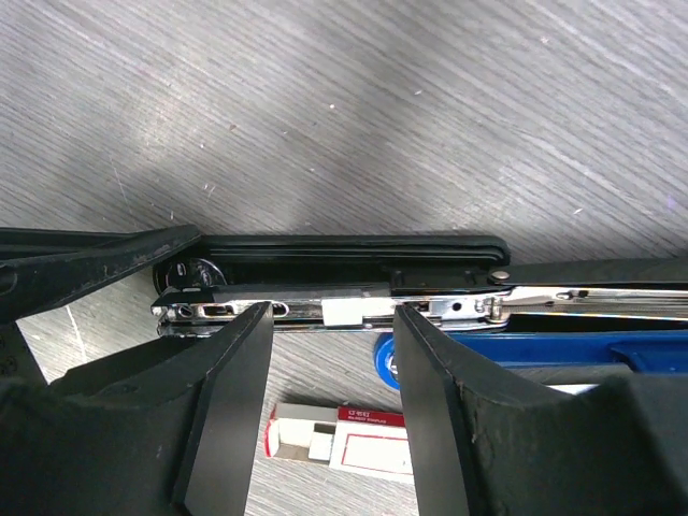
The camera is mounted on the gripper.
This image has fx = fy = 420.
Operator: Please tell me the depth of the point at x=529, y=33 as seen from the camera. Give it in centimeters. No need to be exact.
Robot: 15
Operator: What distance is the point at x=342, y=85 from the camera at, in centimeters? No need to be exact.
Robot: 16
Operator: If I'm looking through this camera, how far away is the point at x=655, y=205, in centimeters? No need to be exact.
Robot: 17
